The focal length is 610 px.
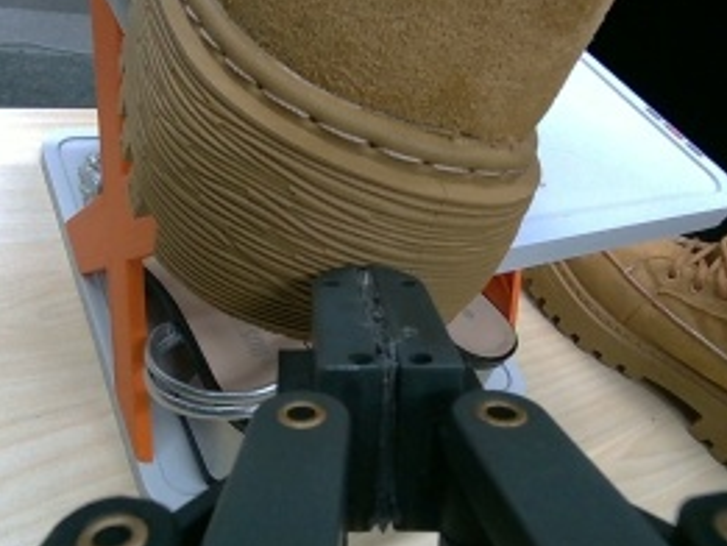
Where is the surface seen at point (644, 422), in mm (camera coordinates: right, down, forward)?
(192, 103, 431)

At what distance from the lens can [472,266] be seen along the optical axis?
0.15 metres

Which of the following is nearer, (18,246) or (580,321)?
(18,246)

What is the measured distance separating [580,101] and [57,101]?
51.89 inches

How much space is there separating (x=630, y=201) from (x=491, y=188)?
0.12 m

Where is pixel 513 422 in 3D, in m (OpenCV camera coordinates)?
(0.017, 0.017, 0.071)

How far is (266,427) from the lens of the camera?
0.07 metres

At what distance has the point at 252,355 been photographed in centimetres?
25.4

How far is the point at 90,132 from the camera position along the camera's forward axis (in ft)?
1.23

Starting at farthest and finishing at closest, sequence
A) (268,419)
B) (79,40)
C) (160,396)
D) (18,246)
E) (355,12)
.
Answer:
(79,40), (18,246), (160,396), (355,12), (268,419)

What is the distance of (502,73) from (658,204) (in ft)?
0.46

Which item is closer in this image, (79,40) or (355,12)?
(355,12)

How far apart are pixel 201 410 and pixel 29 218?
198 millimetres

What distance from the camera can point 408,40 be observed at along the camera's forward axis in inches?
4.73

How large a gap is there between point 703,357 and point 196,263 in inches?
14.55

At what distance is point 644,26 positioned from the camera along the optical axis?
1106 millimetres

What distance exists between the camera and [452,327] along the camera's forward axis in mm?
317

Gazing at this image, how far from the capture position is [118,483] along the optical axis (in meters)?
0.26

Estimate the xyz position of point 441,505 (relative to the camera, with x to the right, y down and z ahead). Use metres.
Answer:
(0.010, 0.031, 0.082)

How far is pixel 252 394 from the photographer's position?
8.31 inches

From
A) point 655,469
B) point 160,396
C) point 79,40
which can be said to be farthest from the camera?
point 79,40

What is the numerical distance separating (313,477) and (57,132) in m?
0.38

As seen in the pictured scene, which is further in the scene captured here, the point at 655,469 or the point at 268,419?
the point at 655,469
